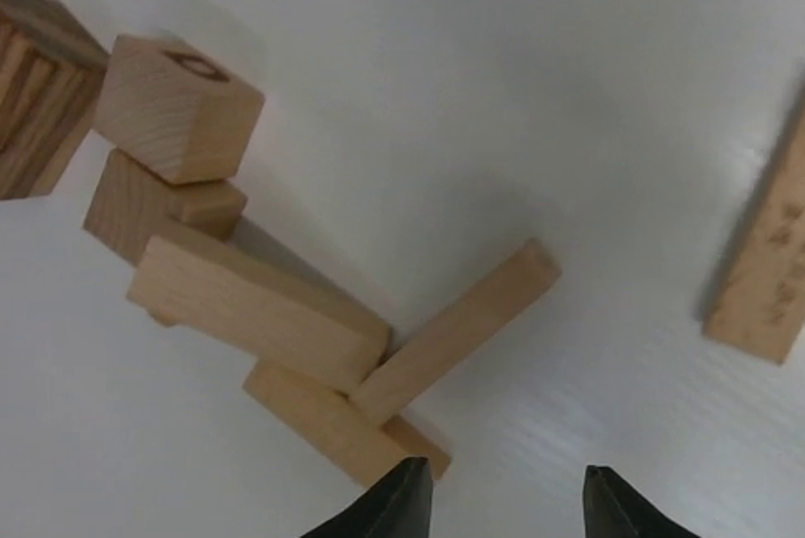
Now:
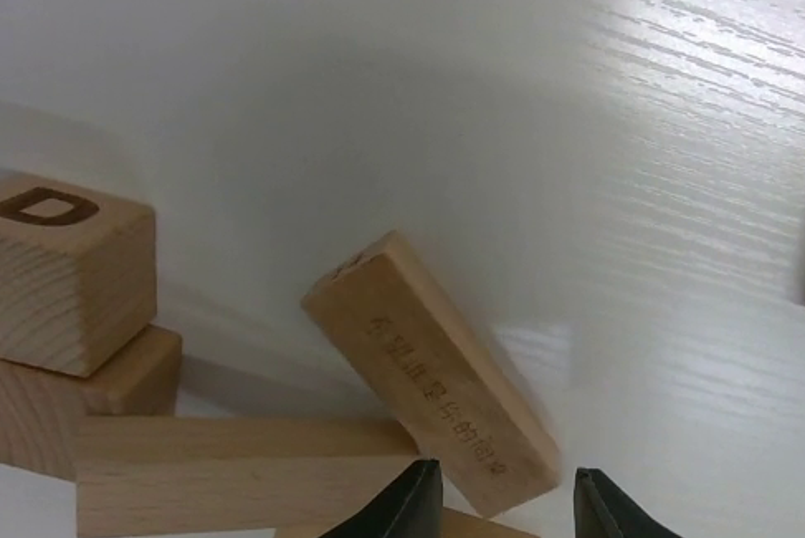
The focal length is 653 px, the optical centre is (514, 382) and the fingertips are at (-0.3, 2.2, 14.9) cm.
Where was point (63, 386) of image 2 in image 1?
[156, 187]
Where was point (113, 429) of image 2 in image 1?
[177, 230]
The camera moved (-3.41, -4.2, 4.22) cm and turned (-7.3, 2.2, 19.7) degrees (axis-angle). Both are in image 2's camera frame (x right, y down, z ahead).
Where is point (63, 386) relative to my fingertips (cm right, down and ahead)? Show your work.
Match in image 1: (156, 187)
Lens distortion: small
Corrected for the turn = (156, 187) rotated by (7.3, -2.2, -19.7) degrees = (47, 236)
Disparity in y = 236 - 386 = -150 px
Pixels from centre = 236 - 382 = -146 px
Depth = (focal length * move down - pixels from centre * move ahead) / disparity = (653 * (-4.2) - (-146) * 4.22) / (-150) = (-2742.6 - (-616.12)) / (-150) = -2126.48 / (-150) = 14.2 cm
Right of the camera: about -10.0 cm
Down from the camera: about 0.1 cm
Offset = (right, down, depth) - fingertips = (-10.0, 0.1, 14.2) - (-0.3, 2.2, 14.9) = (-9.7, -2.1, -0.7) cm
If I closed now, would that point be between the fingertips? no
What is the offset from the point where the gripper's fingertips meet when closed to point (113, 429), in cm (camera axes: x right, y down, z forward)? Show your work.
Match in image 1: (177, 230)
Lens distortion: small
Corrected for the turn = (177, 230) rotated by (7.3, -2.2, -19.7) degrees = (87, 272)
Disparity in y = 272 - 429 = -157 px
Pixels from centre = 272 - 382 = -110 px
Depth = (focal length * move down - pixels from centre * move ahead) / disparity = (653 * (-4.2) - (-110) * 4.22) / (-157) = (-2742.6 - (-464.2)) / (-157) = -2278.4 / (-157) = 14.5 cm
Right of the camera = (x - centre x) * depth / focal length = (113 - 514) * 14.5 / 653 = -8.9 cm
Down from the camera = (y - centre y) * depth / focal length = (429 - 382) * 14.5 / 653 = 1.0 cm
Offset = (right, down, depth) - fingertips = (-8.9, 1.0, 14.5) - (-0.3, 2.2, 14.9) = (-8.6, -1.2, -0.4) cm
If I closed now, would that point be between the fingertips? no
